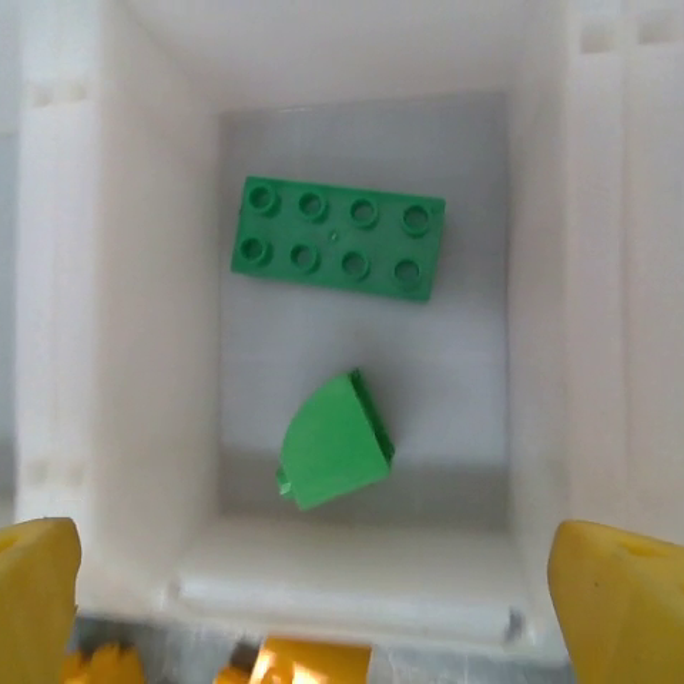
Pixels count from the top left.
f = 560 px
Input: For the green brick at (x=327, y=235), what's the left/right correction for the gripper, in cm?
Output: 0.3cm right
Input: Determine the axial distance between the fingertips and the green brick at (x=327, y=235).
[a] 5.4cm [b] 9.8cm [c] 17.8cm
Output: [b]
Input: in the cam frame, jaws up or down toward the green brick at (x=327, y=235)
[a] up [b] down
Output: [a]
